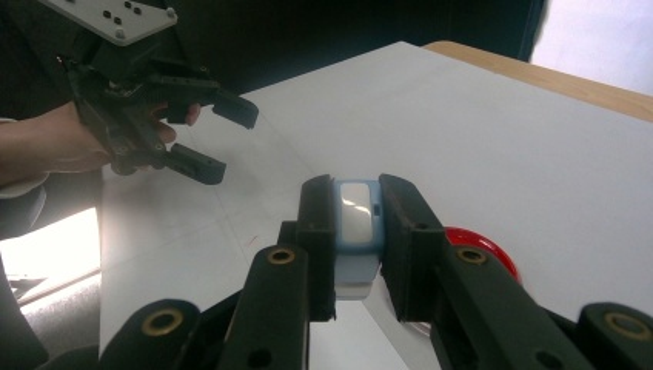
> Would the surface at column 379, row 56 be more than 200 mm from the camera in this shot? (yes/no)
yes
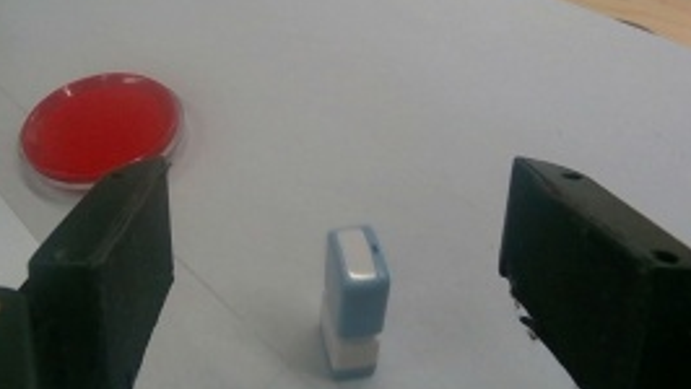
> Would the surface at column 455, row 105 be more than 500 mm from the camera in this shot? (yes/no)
no
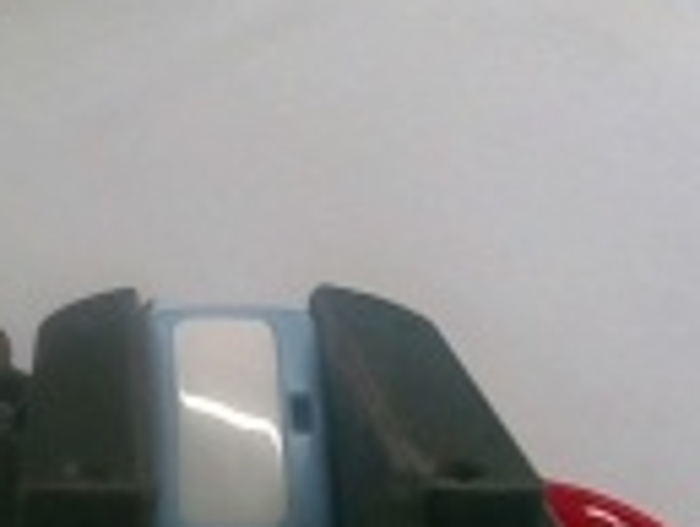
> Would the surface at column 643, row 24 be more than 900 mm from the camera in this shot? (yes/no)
no
